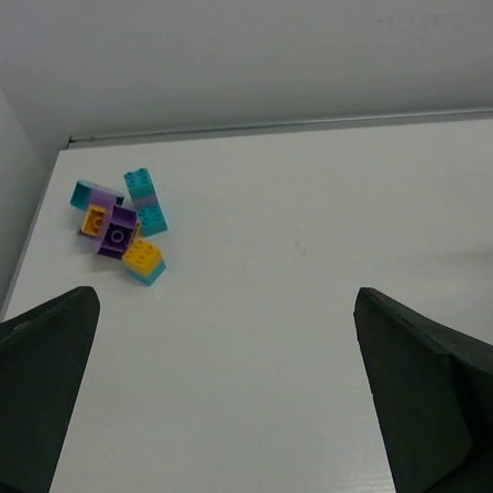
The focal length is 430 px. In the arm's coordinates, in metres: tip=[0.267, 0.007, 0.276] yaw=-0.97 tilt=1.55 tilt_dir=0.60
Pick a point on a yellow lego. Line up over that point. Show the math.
Yellow lego: at (143, 256)
Where the gripper would land: (254, 470)
Offset right in the picture ≈ -0.119 m
Offset up in the picture ≈ 0.211 m
Picture right, in the arm's axes = (cos(yaw), sin(yaw)) = (cos(-0.97), sin(-0.97)) = (0.565, -0.825)
Picture up, in the arm's axes = (-sin(yaw), cos(yaw)) = (0.825, 0.565)
Move = offset right * picture right + offset up * picture up = -0.119 * (0.565, -0.825) + 0.211 * (0.825, 0.565) = (0.107, 0.217) m
New position = tip + move = (0.267, 0.007) + (0.107, 0.217) = (0.374, 0.224) m
Length of the move = sqrt(0.107^2 + 0.217^2) = 0.242 m
Lined up before the move (within 0.02 m)? 0.242 >= 0.02, so no
